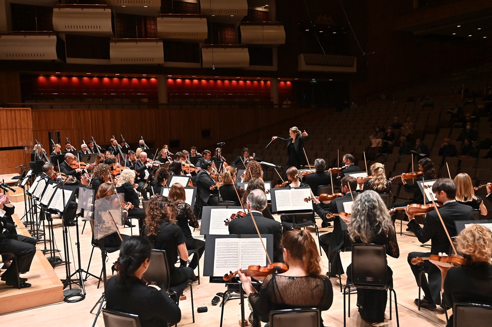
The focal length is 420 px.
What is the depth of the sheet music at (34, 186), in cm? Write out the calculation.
Edge pixels: (39, 175), (29, 193)
Physical size ≈ 32.7 cm
Size in the image = √((39 − 29)² + (193 − 175)²) = 21 px
Distance = focal length × physical size ÷ size in the image = 420 × 32.7 ÷ 21 = 654.0 cm
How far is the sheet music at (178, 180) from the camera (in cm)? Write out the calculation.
Edge pixels: (169, 181), (189, 181)
Physical size ≈ 33.6 cm
Size in the image = 189 − 169 = 20 px
Distance = focal length × physical size ÷ size in the image = 420 × 33.6 ÷ 20 = 705.6 cm
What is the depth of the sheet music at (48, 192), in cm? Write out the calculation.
Edge pixels: (54, 183), (43, 205)
Physical size ≈ 34.2 cm
Size in the image = √((54 − 43)² + (205 − 183)²) = 25 px
Distance = focal length × physical size ÷ size in the image = 420 × 34.2 ÷ 25 = 574.6 cm
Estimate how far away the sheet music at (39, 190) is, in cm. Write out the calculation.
Edge pixels: (44, 178), (35, 198)
Physical size ≈ 31.5 cm
Size in the image = √((44 − 35)² + (198 − 178)²) = 22 px
Distance = focal length × physical size ÷ size in the image = 420 × 31.5 ÷ 22 = 601.4 cm
